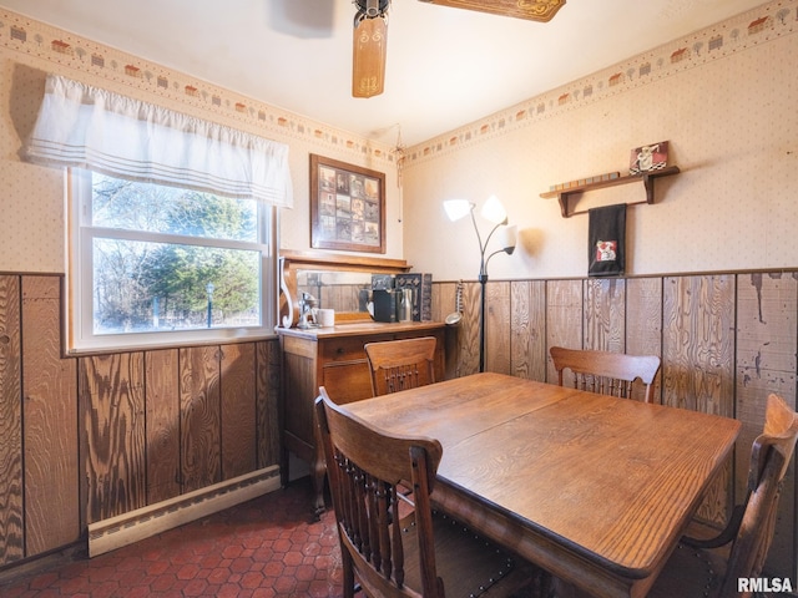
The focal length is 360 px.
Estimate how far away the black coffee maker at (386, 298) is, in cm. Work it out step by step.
Edges: (384, 274), (384, 322)
Physical size ≈ 35.3 cm
Size in pixels = 322 − 274 = 48 px
Distance = focal length × physical size / size in pixels = 360 × 35.3 / 48 = 264.7 cm
